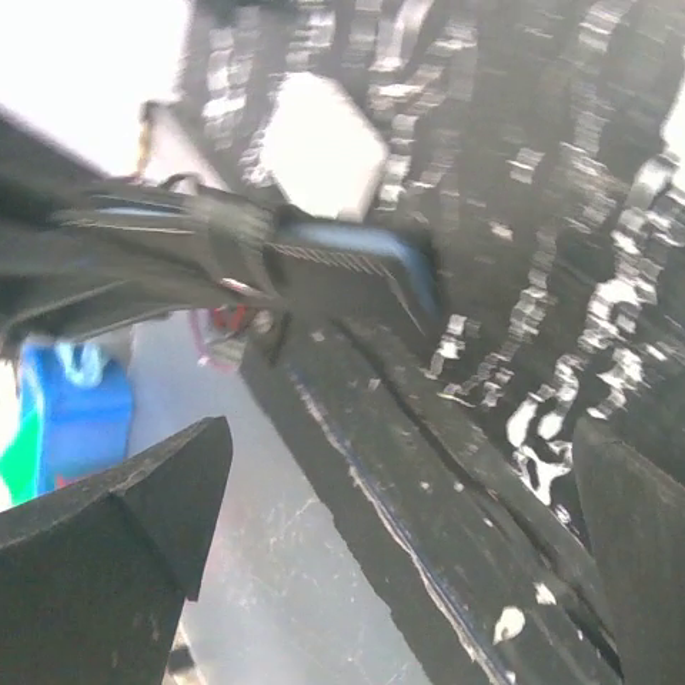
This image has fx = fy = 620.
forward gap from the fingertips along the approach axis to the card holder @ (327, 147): 0.276 meters
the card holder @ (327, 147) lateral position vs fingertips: left 0.047 meters
